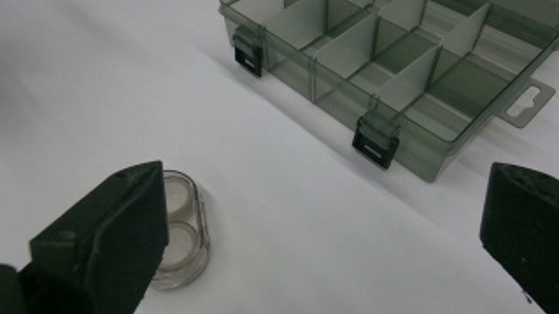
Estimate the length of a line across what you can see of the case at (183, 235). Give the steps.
True size ≈ 5.9 cm
Edges: (178, 288), (190, 176)
Apparent size = sqrt((190 - 178)^2 + (288 - 176)^2) = 113 px
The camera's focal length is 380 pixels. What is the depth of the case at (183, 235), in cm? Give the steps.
Distance from the camera = focal length * true size / apparent size = 380 * 5.9 / 113 = 19.8 cm
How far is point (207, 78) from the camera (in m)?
0.291
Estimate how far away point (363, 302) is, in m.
0.187
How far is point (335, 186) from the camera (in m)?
0.228
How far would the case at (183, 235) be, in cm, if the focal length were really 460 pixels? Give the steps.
Distance from the camera = focal length * true size / apparent size = 460 * 5.9 / 113 = 24.0 cm
